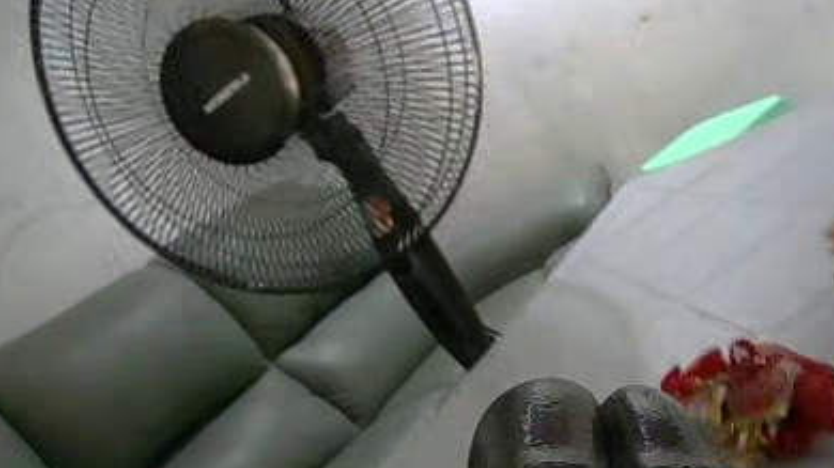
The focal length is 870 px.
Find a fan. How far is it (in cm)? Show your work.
Location: (259, 56)
Opposite edges: (53, 114), (480, 95)
Size in pixels = √((480 - 53)² + (114 - 95)²) = 427 px
Real size ≈ 40.3 cm
Distance = focal length · real size / size in pixels = 870 · 40.3 / 427 = 82.1 cm
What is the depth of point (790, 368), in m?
0.318
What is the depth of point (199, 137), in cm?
77.3
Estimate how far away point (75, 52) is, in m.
0.778
